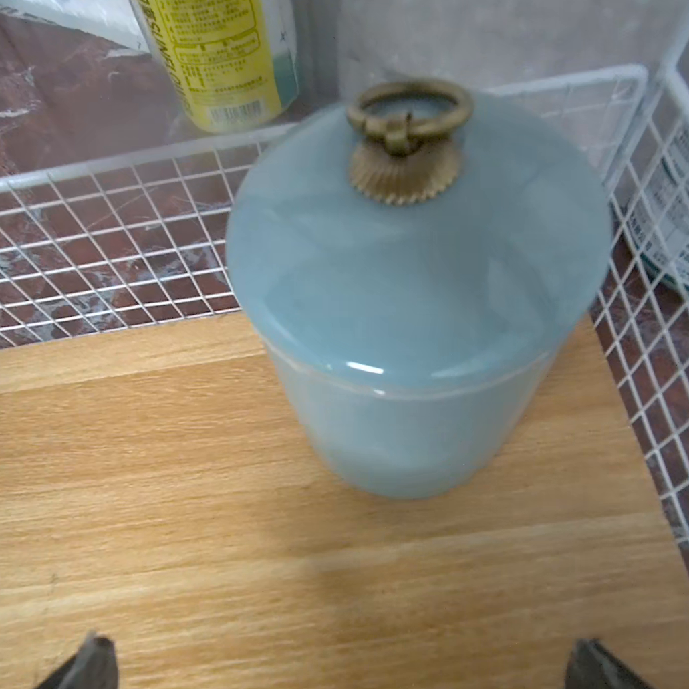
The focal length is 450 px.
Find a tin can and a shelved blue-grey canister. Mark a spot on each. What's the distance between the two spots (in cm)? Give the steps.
Tin can: pixel (221, 41), depth ≈ 22.2 cm
Shelved blue-grey canister: pixel (422, 220), depth ≈ 9.0 cm
Gap across the image ≈ 15.1 cm
Depth gap = 22.2 - 9.0 = 13.2 cm
Straight-line distance = √(gap across the image² + depth gap²) = √(15.1² + 13.2²) = 20.1 cm
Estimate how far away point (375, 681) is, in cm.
13.7
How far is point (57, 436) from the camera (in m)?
0.185
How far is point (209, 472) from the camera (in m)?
0.170
